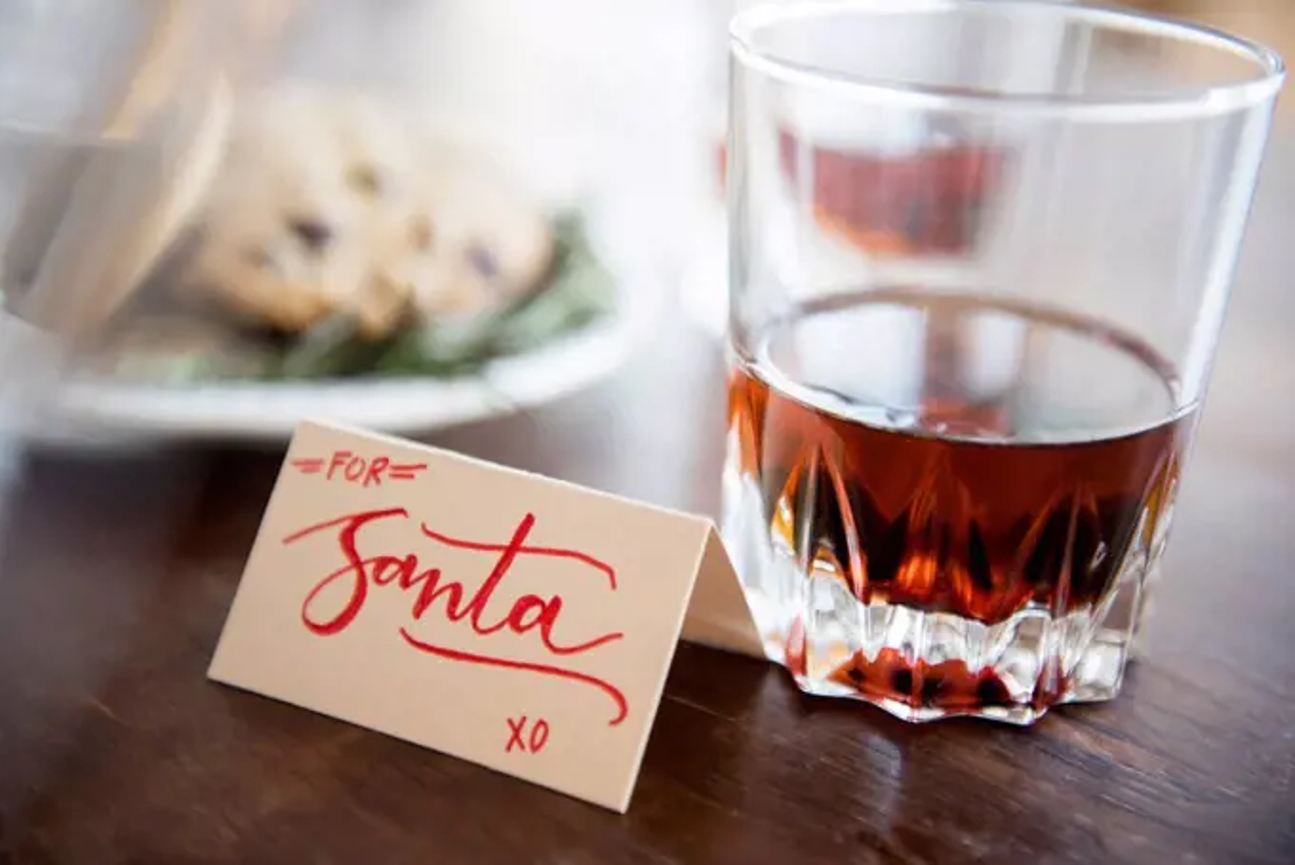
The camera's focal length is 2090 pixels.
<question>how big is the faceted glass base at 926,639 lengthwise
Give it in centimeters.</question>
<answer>6.9 cm</answer>
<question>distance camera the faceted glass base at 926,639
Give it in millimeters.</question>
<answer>370 mm</answer>
